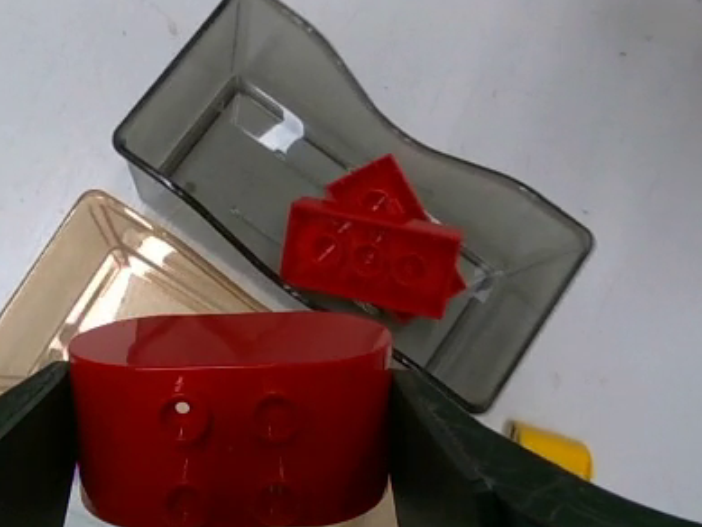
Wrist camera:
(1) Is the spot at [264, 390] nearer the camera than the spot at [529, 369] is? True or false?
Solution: true
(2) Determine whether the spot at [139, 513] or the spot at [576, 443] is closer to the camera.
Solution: the spot at [139, 513]
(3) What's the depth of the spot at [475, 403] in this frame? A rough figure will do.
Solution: 248 mm
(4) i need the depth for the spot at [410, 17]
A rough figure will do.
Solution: 342 mm
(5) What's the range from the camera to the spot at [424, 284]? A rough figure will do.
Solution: 268 mm
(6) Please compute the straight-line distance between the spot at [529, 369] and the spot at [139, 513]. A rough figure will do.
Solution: 232 mm
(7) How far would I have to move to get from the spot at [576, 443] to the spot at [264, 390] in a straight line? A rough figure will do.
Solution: 224 mm
